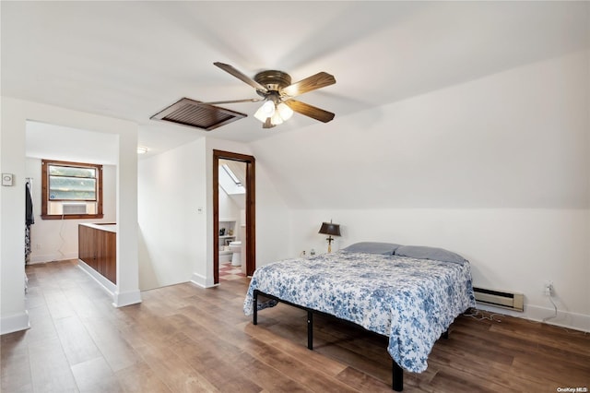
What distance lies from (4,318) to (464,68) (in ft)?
16.4

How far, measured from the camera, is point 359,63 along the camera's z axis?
228 centimetres

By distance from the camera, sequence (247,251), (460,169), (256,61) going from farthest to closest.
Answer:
(247,251) → (460,169) → (256,61)

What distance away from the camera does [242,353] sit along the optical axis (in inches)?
97.4

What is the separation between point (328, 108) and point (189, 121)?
1.87m

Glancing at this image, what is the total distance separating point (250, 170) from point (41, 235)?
511 centimetres

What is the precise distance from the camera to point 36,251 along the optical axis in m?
6.24

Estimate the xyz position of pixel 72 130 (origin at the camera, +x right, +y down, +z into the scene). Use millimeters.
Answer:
(-3272, -969, 4168)

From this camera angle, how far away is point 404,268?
3.03 meters

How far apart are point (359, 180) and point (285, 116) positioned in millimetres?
2136

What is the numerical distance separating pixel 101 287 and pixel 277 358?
3.51m

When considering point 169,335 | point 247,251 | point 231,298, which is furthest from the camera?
point 247,251

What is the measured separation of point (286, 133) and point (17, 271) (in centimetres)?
358

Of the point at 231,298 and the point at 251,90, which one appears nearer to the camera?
the point at 251,90

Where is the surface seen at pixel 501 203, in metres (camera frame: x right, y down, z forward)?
(2.46, 0.08, 3.37)

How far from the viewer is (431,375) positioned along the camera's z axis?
216 cm

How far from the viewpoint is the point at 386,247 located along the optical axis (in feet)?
13.2

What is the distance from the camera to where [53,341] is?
8.89ft

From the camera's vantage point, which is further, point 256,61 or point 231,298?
point 231,298

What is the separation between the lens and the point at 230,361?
7.73 feet

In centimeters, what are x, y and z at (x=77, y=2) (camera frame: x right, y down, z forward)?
(-125, -112, 163)

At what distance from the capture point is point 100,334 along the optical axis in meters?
2.85

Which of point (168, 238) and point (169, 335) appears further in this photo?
point (168, 238)
